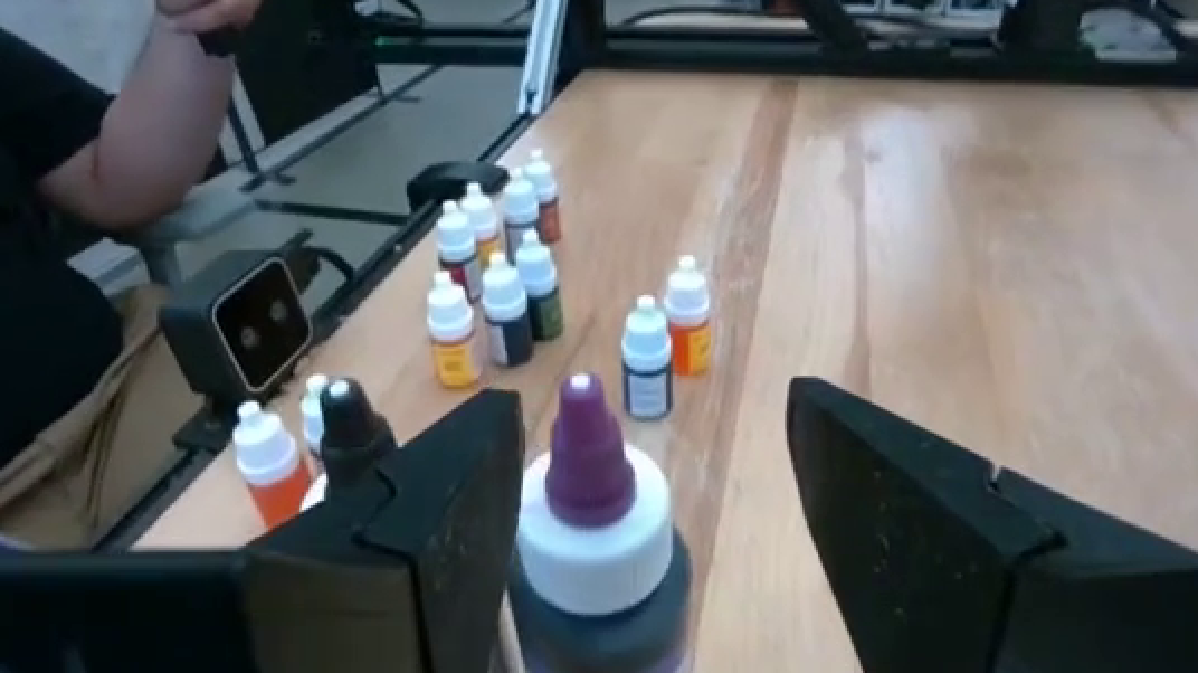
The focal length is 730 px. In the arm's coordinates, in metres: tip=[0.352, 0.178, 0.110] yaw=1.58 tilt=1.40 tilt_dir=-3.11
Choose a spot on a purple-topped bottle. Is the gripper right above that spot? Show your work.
Purple-topped bottle: at (586, 515)
Spot straight below the gripper: (664, 504)
Gap right in the picture ≈ -0.012 m
Gap up in the picture ≈ -0.004 m
Picture right, in the arm's axes = (cos(yaw), sin(yaw)) = (cos(1.58), sin(1.58)) = (-0.009, 1.000)
Picture up, in the arm's axes = (-sin(yaw), cos(yaw)) = (-1.000, -0.009)
Move = gap right · picture right + gap up · picture up = -0.012 · (-0.009, 1.000) + (-0.004) · (-1.000, -0.009) = (0.004, -0.012) m
Target = tip + move = (0.352, 0.178) + (0.004, -0.012) = (0.356, 0.166) m
Length of the move = √(0.004² + (-0.012)²) = 0.013 m
Lined up (within 0.02 m)? 0.013 < 0.02, so yes
